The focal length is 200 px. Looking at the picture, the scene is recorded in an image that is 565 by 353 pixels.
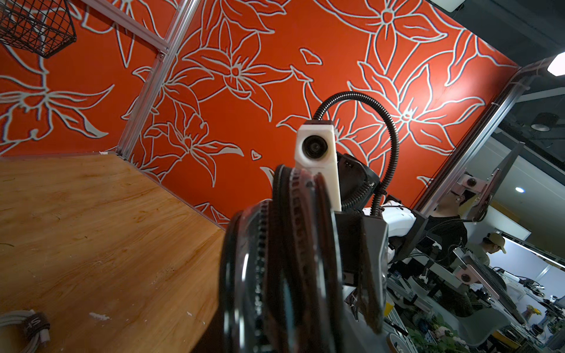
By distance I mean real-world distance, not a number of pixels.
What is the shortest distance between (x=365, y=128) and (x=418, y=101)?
7.26 inches

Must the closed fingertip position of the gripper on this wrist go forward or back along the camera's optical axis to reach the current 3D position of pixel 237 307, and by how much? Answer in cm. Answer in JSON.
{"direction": "back", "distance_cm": 3.4}

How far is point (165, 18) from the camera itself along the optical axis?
64.0cm

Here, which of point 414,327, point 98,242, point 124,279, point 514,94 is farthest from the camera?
point 414,327

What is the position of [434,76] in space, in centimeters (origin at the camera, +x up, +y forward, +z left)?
(28.7, 64.0, -48.2)

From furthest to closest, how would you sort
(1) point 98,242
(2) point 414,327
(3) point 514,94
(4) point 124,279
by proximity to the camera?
1. (2) point 414,327
2. (3) point 514,94
3. (1) point 98,242
4. (4) point 124,279

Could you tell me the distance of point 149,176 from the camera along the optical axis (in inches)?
30.90

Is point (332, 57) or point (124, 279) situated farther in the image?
point (332, 57)

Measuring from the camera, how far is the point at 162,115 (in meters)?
0.750

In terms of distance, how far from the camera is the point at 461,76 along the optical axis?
63.2 centimetres

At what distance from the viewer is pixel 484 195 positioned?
55.1 cm

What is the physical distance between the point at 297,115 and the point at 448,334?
1.260m

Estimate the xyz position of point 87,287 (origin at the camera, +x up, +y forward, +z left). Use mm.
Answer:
(-184, 334, 336)

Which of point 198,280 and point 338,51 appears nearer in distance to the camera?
point 198,280

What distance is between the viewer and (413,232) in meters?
0.412

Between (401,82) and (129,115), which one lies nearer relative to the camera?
(401,82)

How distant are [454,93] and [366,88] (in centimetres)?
27.6

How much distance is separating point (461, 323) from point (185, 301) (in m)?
1.839

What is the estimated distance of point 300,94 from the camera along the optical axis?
2.262ft

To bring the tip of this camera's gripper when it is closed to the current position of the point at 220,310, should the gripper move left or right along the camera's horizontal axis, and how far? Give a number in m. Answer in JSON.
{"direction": "left", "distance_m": 0.020}

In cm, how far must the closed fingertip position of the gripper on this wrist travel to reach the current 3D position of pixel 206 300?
43.8

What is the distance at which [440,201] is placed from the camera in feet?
2.158

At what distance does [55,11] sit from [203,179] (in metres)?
0.518

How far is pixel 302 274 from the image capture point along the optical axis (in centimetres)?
6.8

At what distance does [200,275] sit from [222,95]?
1.798ft

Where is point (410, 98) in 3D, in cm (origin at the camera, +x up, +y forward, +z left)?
(22.2, 65.5, -41.1)

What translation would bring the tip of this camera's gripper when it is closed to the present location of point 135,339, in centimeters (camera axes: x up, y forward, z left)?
(-19.9, 21.7, 23.8)
